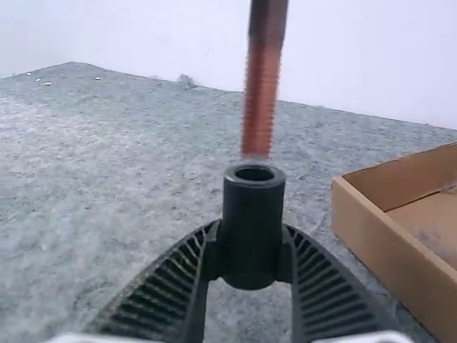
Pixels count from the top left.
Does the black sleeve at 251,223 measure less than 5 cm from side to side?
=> yes
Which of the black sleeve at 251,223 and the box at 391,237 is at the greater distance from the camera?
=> the box
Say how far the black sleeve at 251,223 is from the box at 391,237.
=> 11 cm
